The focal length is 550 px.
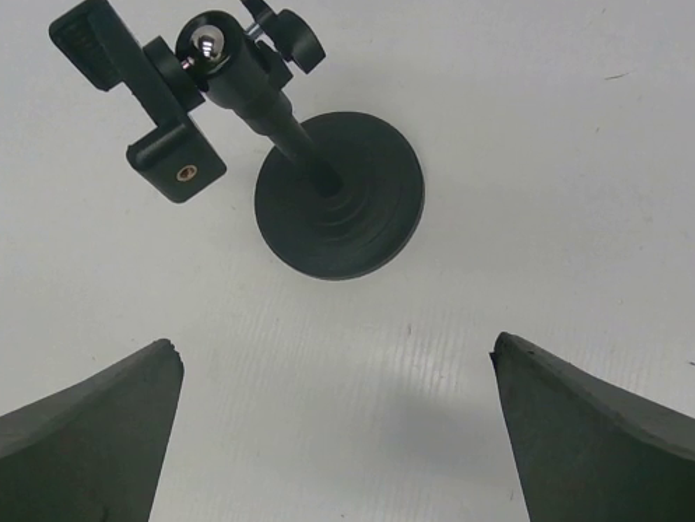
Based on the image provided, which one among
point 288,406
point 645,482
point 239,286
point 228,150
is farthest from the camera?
point 228,150

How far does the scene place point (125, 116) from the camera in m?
0.421

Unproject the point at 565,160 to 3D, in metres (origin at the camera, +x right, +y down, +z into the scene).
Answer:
(0.132, -0.061, 0.332)

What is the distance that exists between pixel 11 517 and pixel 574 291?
30.0 centimetres

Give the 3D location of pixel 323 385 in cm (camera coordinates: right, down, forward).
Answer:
(-1.5, 7.8, 33.7)

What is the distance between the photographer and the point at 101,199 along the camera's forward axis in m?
0.410

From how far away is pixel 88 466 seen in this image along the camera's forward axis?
9.3cm

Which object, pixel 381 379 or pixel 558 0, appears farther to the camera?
pixel 558 0

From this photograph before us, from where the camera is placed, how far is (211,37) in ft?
0.649

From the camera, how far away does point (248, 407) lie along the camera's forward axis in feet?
1.136

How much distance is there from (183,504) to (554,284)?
268 mm

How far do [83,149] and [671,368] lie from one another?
1.408ft

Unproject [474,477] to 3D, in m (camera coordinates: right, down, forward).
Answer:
(0.072, 0.123, 0.305)

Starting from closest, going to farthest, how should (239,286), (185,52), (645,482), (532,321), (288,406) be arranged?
(645,482) < (185,52) < (532,321) < (288,406) < (239,286)

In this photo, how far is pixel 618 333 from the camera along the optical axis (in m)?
0.304

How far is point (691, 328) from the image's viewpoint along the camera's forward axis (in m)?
0.295

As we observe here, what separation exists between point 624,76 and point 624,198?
0.253ft

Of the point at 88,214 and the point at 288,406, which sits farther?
the point at 88,214

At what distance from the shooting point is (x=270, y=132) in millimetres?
246

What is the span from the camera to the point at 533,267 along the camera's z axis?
323 mm

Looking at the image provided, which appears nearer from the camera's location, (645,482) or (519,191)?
(645,482)

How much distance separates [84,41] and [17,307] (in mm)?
285

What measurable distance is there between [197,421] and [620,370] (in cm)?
25.9
